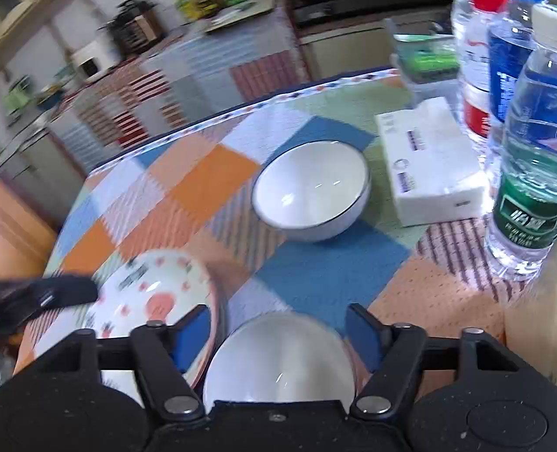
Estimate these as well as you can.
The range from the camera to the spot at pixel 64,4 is 46.5 in.
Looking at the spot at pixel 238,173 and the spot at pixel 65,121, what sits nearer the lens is the spot at pixel 238,173.
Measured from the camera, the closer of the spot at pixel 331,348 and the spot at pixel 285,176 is the spot at pixel 331,348.
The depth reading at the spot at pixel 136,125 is 55.0 in.
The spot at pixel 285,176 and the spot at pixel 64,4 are 73.0 in apart.
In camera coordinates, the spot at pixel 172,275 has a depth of 13.7 in.
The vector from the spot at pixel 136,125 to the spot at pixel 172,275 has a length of 51.1 in.
